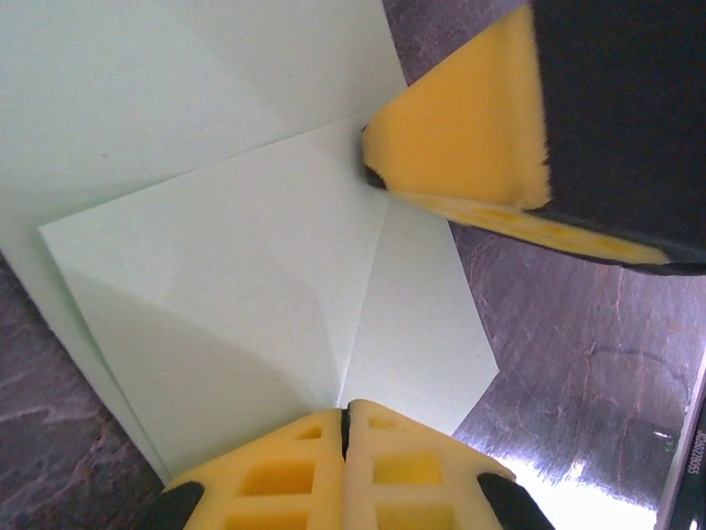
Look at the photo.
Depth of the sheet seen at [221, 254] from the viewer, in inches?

3.2 inches

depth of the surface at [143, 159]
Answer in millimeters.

72 millimeters

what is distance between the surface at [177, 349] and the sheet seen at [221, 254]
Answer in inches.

0.7 inches

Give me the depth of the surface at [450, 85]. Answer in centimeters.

7.9 centimeters

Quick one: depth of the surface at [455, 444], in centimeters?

7.2 centimeters

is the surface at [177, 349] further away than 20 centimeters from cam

no

